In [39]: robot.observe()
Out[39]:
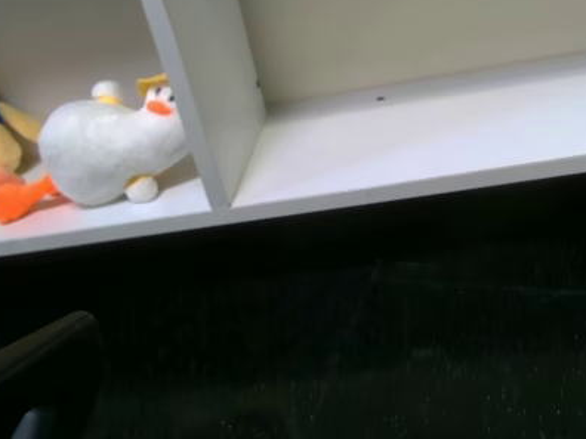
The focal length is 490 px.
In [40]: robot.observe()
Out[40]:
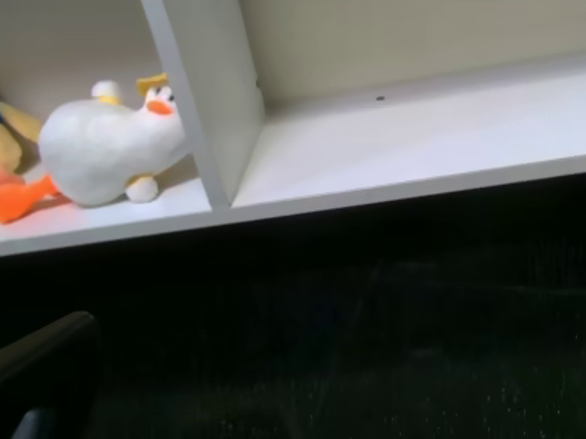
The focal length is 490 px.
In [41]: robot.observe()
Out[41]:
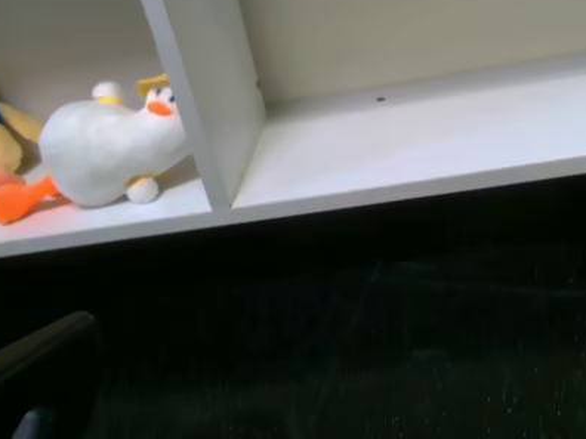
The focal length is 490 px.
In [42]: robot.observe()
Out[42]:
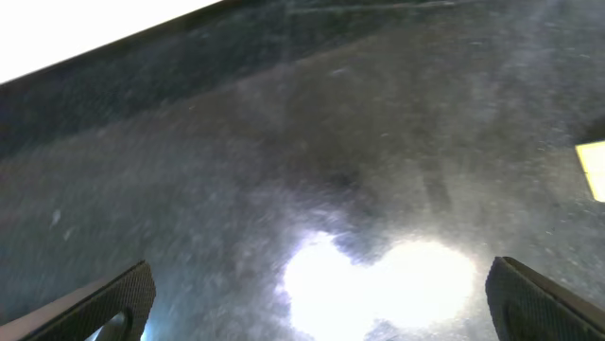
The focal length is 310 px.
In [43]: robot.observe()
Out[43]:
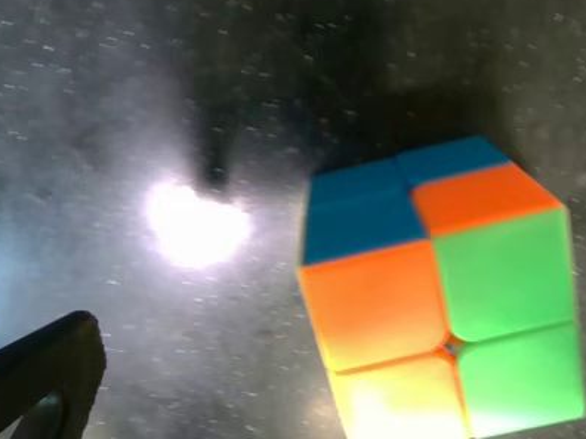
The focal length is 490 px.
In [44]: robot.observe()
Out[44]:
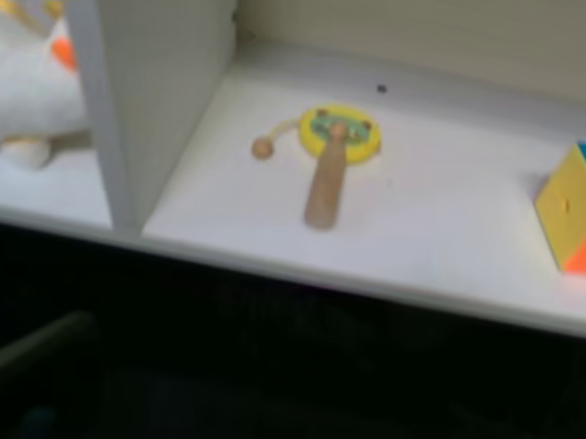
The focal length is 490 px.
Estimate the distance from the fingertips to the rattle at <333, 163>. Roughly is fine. 18 cm
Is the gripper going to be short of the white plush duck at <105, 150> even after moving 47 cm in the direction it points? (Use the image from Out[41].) no
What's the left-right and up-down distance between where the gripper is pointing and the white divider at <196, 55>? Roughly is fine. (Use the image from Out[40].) 9 cm to the left / 0 cm up
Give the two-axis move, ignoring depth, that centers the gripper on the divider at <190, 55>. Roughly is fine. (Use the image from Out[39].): 9 cm to the left / 0 cm up
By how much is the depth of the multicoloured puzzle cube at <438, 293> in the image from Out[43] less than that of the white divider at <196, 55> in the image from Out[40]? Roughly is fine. 21 cm
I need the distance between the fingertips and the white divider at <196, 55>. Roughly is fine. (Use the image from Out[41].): 24 cm
